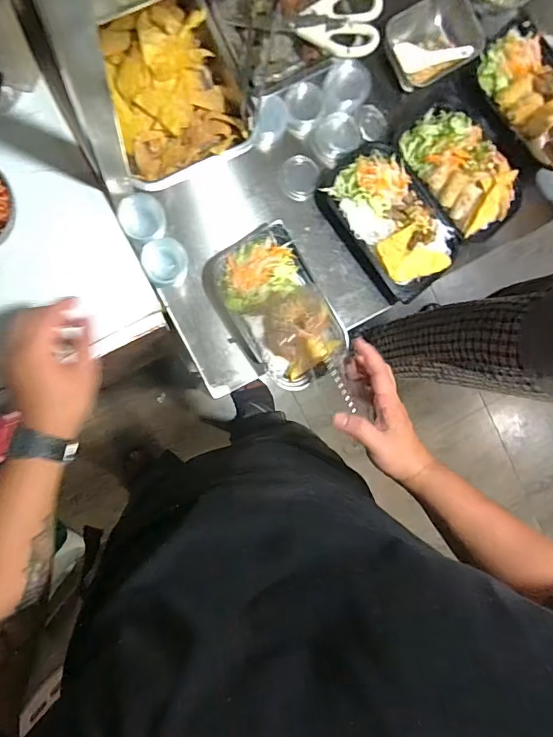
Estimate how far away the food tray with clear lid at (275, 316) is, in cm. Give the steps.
Endpoints: (237, 241), (317, 377)
True size ≈ 22.8 cm
Apparent size = √((317 - 237)² + (377 - 241)²) = 158 px
Focal length ≈ 450 px
Distance from the camera = focal length · true size / apparent size = 450 · 22.8 / 158 = 64.9 cm
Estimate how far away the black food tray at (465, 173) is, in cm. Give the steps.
Endpoints: (422, 115), (503, 221)
True size ≈ 20.2 cm
Apparent size = √((503 - 422)² + (221 - 115)²) = 133 px
Distance from the camera = focal length · true size / apparent size = 450 · 20.2 / 133 = 68.3 cm
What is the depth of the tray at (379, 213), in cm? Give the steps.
Endpoints: (345, 158), (438, 277)
True size ≈ 22.5 cm
Apparent size = √((438 - 345)² + (277 - 158)²) = 151 px
Distance from the camera = focal length · true size / apparent size = 450 · 22.5 / 151 = 67.1 cm
